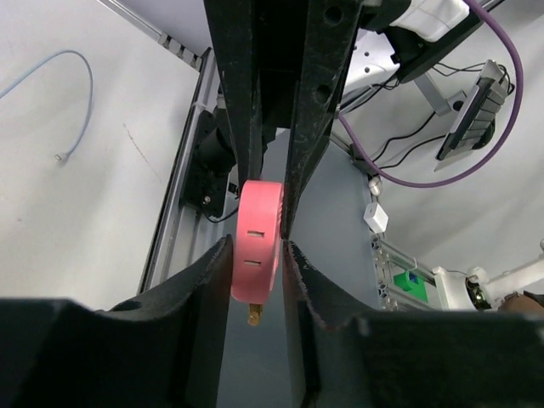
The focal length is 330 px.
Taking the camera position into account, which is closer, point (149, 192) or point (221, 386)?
point (221, 386)

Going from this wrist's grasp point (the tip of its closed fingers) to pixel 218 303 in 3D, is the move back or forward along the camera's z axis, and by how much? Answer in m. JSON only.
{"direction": "back", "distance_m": 0.043}

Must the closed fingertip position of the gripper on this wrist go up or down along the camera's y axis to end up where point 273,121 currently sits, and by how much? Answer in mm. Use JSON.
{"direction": "up", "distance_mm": 62}

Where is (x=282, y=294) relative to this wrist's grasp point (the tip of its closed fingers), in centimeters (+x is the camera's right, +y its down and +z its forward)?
(2.5, 12.6, 39.0)

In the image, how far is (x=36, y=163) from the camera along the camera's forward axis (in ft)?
1.214

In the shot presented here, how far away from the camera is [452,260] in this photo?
134.4cm

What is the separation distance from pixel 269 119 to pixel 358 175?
789 mm

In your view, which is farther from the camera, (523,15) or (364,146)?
(364,146)

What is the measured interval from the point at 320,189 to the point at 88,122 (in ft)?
1.589

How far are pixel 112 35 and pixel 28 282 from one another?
0.404 meters

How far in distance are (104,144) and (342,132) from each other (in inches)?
25.54

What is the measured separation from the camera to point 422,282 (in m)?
0.905

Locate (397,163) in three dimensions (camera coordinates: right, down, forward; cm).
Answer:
(40.2, -13.5, 105.3)

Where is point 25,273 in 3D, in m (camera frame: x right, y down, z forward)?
(-0.239, 0.066, 0.322)

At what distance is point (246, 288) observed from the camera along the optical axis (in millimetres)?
146

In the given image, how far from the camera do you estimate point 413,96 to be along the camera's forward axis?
849 mm

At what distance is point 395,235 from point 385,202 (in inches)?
7.52

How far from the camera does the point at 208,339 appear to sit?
0.296 feet

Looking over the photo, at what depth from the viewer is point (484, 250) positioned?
4.131 ft

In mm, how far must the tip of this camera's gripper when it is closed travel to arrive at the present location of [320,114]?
69

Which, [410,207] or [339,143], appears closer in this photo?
[339,143]

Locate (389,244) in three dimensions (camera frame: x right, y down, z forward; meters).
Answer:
(0.301, 0.097, 0.840)

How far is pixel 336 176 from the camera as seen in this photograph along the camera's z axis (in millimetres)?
836

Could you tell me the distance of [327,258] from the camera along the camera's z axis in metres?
0.666

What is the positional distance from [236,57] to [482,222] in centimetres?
127.8

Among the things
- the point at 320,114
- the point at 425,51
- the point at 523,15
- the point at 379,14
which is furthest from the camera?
the point at 523,15

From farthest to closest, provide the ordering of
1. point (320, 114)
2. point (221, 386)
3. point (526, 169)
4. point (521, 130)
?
point (526, 169), point (521, 130), point (221, 386), point (320, 114)
